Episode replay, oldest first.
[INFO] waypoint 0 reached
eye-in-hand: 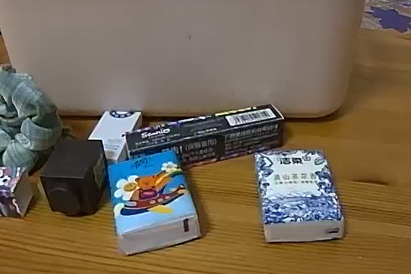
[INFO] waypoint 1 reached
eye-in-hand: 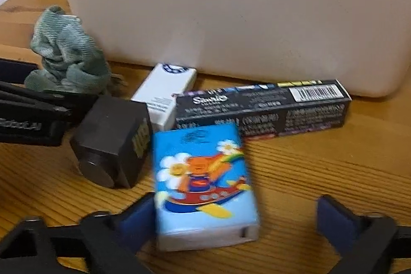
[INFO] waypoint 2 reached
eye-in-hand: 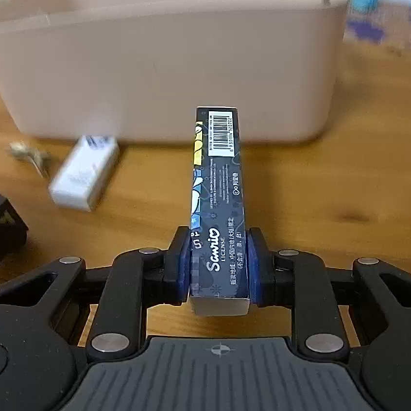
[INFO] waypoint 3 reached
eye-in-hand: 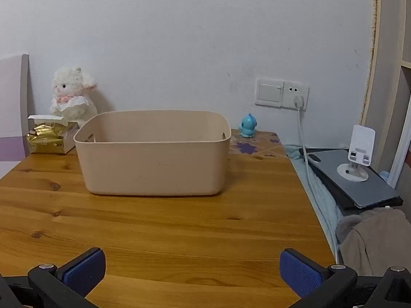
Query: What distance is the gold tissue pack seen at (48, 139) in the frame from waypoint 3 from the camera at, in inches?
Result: About 26.6 inches.
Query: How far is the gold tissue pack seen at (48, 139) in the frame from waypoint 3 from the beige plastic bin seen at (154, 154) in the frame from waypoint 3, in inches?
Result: Estimated: 16.2 inches.
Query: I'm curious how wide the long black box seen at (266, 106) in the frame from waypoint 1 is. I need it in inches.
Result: 1.4 inches, roughly.
